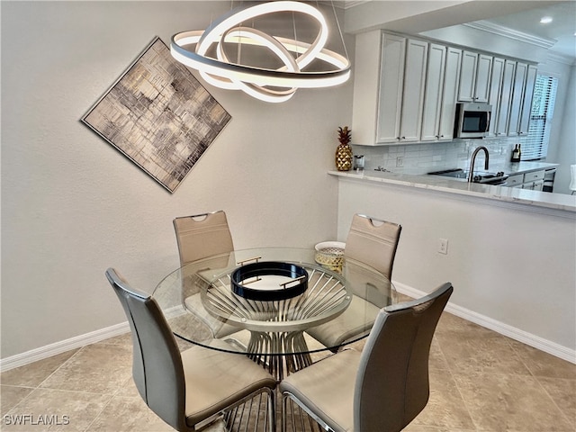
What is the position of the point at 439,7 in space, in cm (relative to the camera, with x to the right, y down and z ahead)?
(106, -146, 269)

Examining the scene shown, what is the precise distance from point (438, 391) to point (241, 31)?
217cm

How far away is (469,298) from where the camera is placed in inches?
115

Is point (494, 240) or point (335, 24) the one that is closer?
point (494, 240)

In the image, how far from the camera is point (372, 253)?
236 cm

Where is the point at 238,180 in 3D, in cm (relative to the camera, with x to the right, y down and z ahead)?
(-41, -29, 311)

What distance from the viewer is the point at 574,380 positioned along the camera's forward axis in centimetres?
224

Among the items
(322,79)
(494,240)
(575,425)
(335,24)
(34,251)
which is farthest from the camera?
(335,24)

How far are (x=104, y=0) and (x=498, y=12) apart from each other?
261cm

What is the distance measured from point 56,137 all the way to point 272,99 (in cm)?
129

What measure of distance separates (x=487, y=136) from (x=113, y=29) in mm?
4244

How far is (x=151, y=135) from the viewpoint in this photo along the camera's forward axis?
2.61 metres

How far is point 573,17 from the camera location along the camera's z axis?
3961mm

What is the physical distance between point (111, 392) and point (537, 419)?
2.24 meters

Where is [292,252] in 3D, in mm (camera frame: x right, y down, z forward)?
(33, 244, 2566)

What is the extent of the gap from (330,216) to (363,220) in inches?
55.0

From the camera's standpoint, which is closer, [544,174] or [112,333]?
[112,333]

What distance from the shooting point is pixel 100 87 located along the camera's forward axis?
7.75ft

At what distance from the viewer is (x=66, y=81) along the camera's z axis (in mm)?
2240

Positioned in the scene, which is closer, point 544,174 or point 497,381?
point 497,381

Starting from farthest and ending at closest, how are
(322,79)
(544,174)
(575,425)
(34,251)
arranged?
1. (544,174)
2. (34,251)
3. (575,425)
4. (322,79)

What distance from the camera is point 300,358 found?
198 cm

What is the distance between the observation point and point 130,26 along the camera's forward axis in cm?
242
